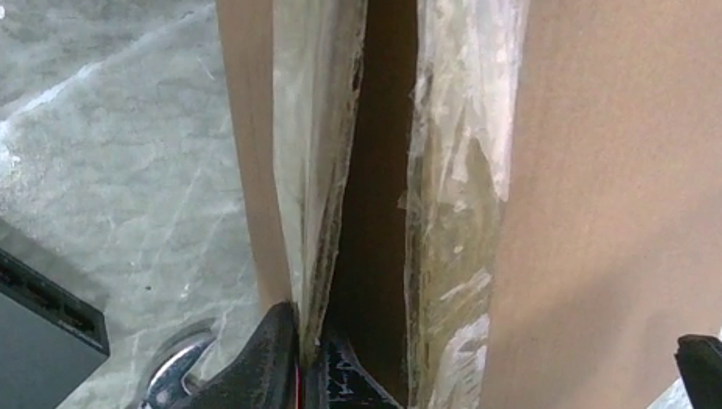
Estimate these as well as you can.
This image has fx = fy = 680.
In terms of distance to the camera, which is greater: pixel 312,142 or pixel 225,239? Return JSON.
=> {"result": "pixel 225,239"}
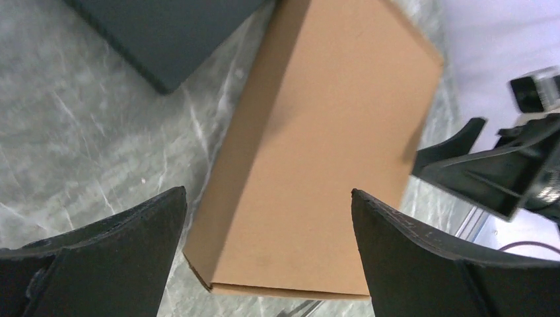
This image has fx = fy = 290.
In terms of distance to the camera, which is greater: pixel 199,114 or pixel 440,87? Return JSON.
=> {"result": "pixel 440,87"}
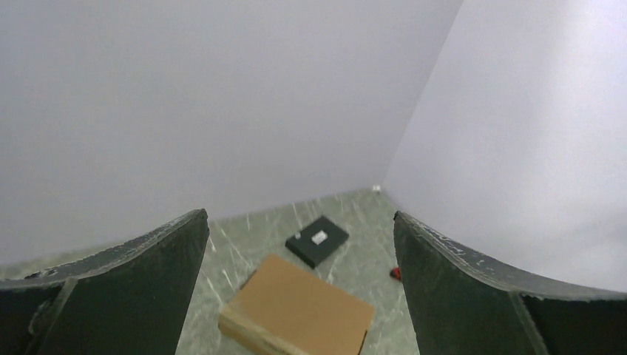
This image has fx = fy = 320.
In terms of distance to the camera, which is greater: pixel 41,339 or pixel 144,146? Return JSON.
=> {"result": "pixel 144,146"}
